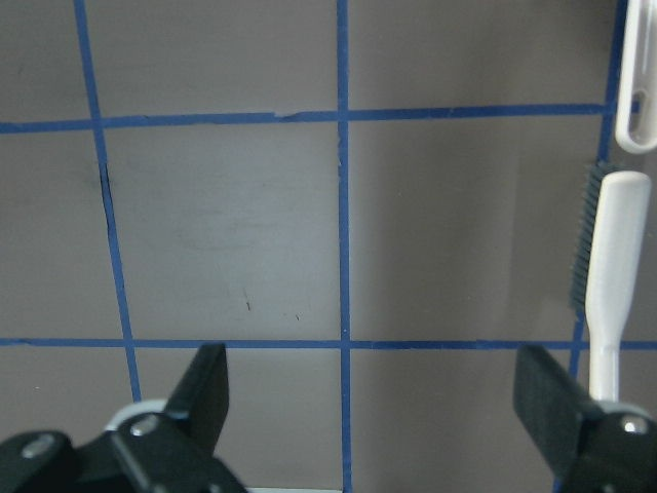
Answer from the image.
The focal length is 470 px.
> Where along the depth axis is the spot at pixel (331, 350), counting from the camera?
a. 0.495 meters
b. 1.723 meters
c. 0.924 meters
a.
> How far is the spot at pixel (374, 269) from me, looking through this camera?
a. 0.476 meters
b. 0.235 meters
a.
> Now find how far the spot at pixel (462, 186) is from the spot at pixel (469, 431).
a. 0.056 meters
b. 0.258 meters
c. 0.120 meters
b.
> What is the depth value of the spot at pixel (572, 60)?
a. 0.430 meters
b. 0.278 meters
a.
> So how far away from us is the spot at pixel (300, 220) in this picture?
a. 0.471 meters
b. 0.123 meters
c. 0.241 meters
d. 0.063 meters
a.
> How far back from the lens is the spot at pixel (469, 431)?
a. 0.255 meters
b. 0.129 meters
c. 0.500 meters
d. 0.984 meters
c.
